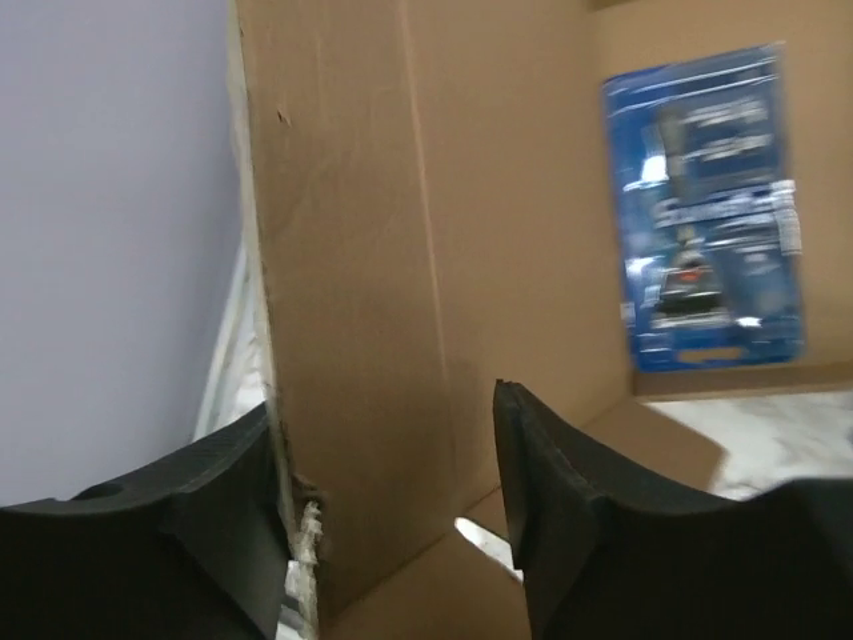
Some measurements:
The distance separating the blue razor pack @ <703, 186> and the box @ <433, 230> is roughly 25.4 cm.
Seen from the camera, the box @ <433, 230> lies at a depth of 16.4 cm.
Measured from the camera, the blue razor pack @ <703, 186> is 33.7 cm away.
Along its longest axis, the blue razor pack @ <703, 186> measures 19.9 cm.
